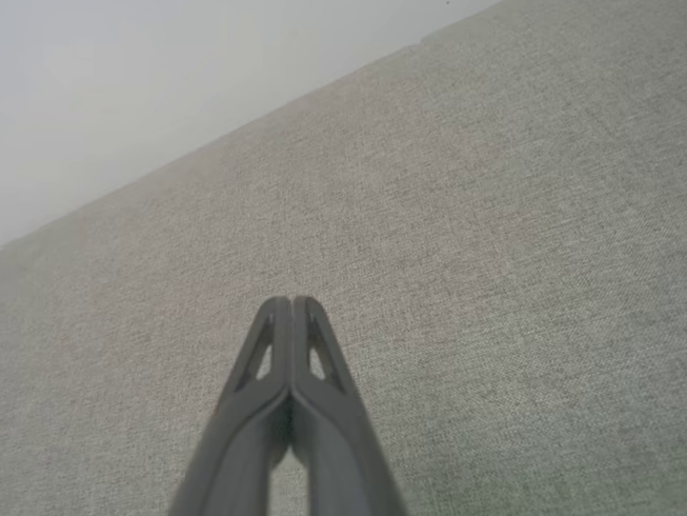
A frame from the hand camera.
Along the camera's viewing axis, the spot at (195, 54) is 19.6 inches out.
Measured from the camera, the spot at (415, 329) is 7.7 inches away.
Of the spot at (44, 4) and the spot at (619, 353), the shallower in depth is the spot at (619, 353).
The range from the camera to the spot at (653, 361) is 6.2 inches.
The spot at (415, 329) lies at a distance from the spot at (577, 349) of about 2.1 inches.
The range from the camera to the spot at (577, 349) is 6.6 inches.
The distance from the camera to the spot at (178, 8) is 18.4 inches.
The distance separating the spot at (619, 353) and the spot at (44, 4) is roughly 20.4 inches.
